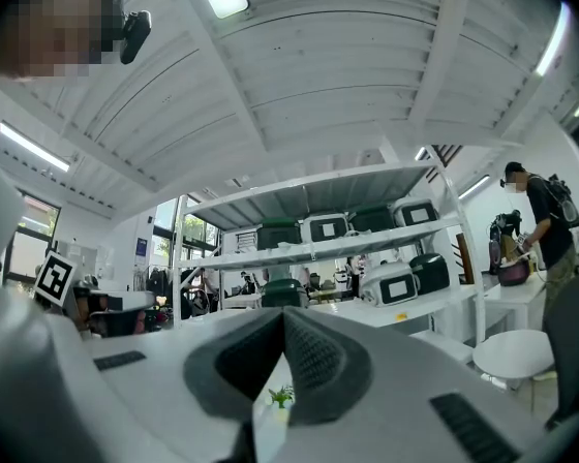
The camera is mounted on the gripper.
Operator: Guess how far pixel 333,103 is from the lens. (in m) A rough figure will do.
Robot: 1.38 m
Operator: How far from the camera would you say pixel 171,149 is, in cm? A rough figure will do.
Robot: 157 cm
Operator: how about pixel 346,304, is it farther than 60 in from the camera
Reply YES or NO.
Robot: NO
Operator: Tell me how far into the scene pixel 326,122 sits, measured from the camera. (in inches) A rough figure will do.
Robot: 64 in
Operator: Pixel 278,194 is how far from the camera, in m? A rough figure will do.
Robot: 1.11 m
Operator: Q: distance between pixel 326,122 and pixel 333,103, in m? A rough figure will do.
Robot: 0.25 m
